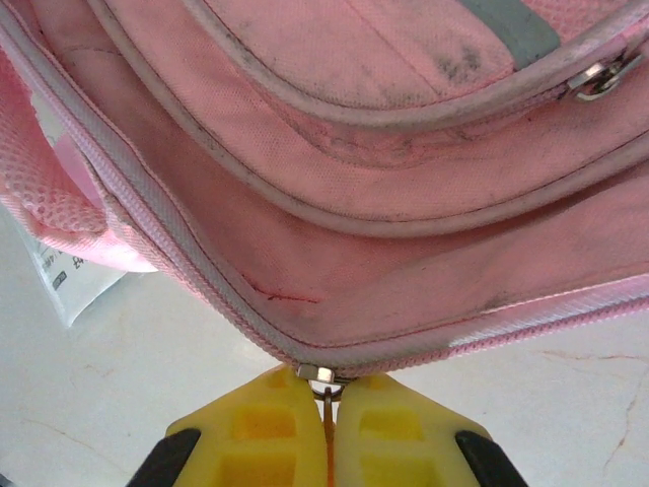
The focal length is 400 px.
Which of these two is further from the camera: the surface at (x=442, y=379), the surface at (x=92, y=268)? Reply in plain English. My answer is the surface at (x=92, y=268).
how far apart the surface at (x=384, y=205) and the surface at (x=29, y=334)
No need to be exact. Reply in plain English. ~26 cm
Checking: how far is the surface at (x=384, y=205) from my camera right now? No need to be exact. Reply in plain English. Approximately 12 cm.
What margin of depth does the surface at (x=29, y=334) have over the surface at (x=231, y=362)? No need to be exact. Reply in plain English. About 5 cm.
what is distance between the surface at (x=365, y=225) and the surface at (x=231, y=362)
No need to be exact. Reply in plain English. I'd say 13 cm.
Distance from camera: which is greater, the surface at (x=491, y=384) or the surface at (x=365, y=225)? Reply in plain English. The surface at (x=491, y=384) lies farther out.
